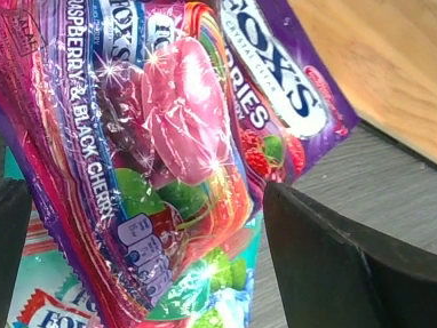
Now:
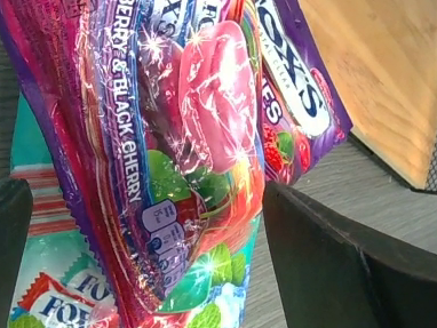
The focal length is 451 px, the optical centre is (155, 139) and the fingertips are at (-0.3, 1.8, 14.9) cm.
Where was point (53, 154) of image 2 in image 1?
[27, 179]
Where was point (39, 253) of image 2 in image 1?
[33, 271]
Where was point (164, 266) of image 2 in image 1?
[145, 277]
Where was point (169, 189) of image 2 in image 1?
[143, 203]
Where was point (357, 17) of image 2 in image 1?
[362, 4]
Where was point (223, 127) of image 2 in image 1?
[194, 140]
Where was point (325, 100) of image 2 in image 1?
[322, 97]
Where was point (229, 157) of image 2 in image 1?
[203, 168]
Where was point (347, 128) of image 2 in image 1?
[352, 122]
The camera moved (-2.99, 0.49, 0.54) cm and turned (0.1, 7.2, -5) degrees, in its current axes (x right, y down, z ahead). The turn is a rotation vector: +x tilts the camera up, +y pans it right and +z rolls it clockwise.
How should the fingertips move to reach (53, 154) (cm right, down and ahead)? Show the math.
In image 1: (27, 179)
Lens distortion: small
Without the rotation = (27, 179) rotated by (-0.1, -7.2, 5) degrees = (-40, 167)
Parallax in x = -40 - 53 = -93 px
Pixels from centre = -40 - 155 = -195 px
Depth = (focal length * move right - pixels from centre * move ahead) / parallax = (451 * (-2.99) - (-195) * 0.54) / (-93) = (-1348.49 - (-105.3)) / (-93) = -1243.19 / (-93) = 13.4 cm
Right of the camera = (x - centre x) * depth / focal length = (53 - 155) * 13.4 / 451 = -3.0 cm
Down from the camera = (y - centre y) * depth / focal length = (154 - 139) * 13.4 / 451 = 0.4 cm
From the fingertips = (right, down, depth) - fingertips = (-3.0, 0.4, 13.4) - (-0.3, 1.8, 14.9) = (-2.7, -1.4, -1.5) cm
If I closed now, would that point be between the fingertips? no
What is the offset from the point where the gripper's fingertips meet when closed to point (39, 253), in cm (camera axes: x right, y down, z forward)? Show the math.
In image 1: (33, 271)
Lens distortion: small
Without the rotation = (33, 271) rotated by (-0.1, -7.2, 5) degrees = (-42, 264)
Parallax in x = -42 - 39 = -81 px
Pixels from centre = -42 - 155 = -197 px
Depth = (focal length * move right - pixels from centre * move ahead) / parallax = (451 * (-2.99) - (-197) * 0.54) / (-81) = (-1348.49 - (-106.38)) / (-81) = -1242.11 / (-81) = 15.3 cm
Right of the camera = (x - centre x) * depth / focal length = (39 - 155) * 15.3 / 451 = -3.9 cm
Down from the camera = (y - centre y) * depth / focal length = (253 - 139) * 15.3 / 451 = 3.9 cm
From the fingertips = (right, down, depth) - fingertips = (-3.9, 3.9, 15.3) - (-0.3, 1.8, 14.9) = (-3.6, 2.1, 0.4) cm
If I closed now, would that point be between the fingertips? maybe
